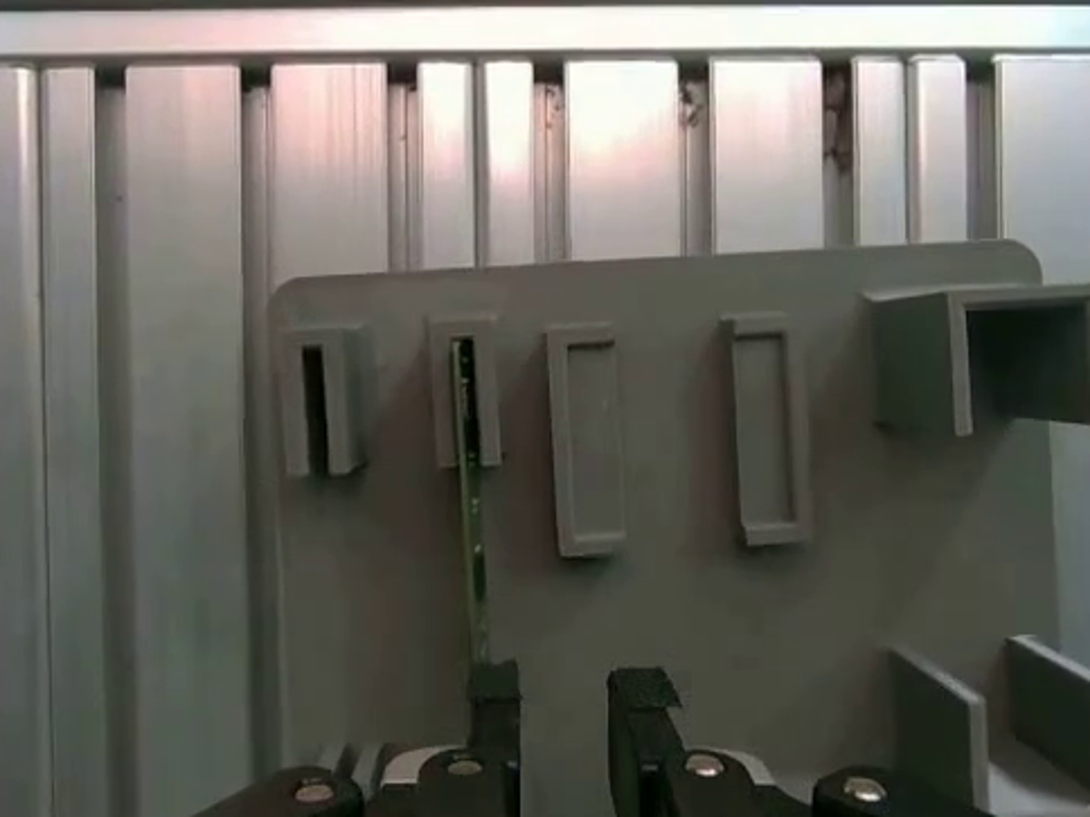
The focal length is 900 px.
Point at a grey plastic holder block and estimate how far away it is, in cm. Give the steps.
Pixel: (588, 469)
Edge pixels: (580, 325), (594, 556)
Span in pixels = √((594 - 580)² + (556 - 325)²) = 231 px
Actual span ≈ 5.8 cm
Distance from the camera = focal length · actual span / span in pixels = 900 · 5.8 / 231 = 22.6 cm
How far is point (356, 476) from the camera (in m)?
0.235
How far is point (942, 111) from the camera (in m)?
0.244
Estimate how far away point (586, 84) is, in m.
0.242
